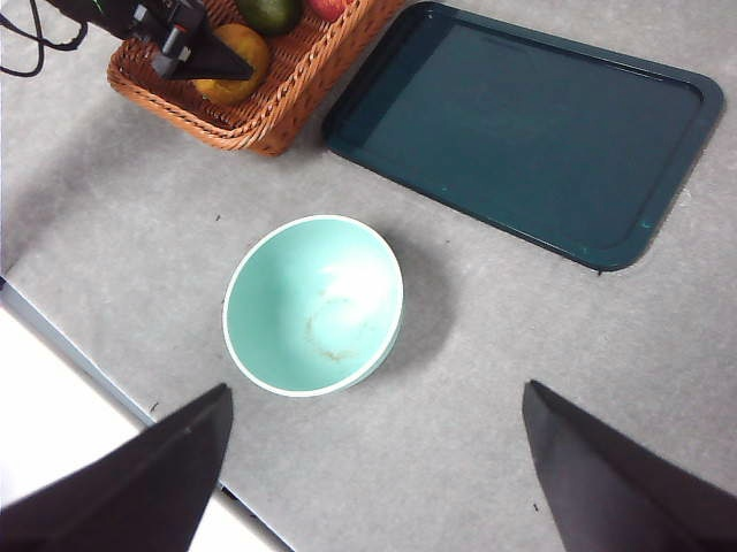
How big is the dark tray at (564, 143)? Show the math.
True size ≈ 27.0 cm
Edge pixels: (372, 53), (679, 184)
Size in the image = √((679 − 372)² + (184 − 53)²) = 334 px
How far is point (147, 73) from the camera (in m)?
0.475
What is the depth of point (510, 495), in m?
0.307
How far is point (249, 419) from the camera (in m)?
0.367
